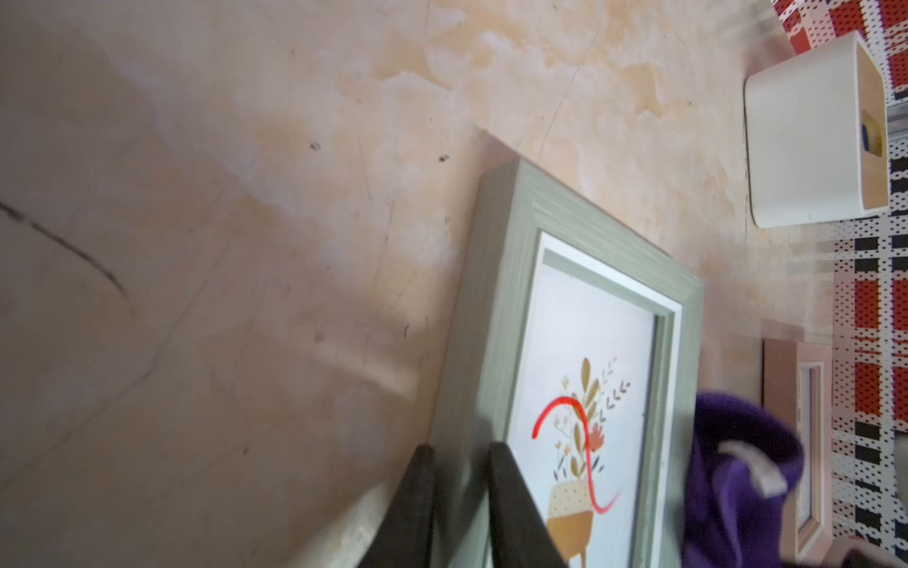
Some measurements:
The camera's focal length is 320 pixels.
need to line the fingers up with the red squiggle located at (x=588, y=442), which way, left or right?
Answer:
Right!
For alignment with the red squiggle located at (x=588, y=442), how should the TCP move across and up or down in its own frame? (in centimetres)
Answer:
5.5 cm right; 2.9 cm down.
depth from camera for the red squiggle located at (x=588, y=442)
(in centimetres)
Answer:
Approximately 13.3 cm.
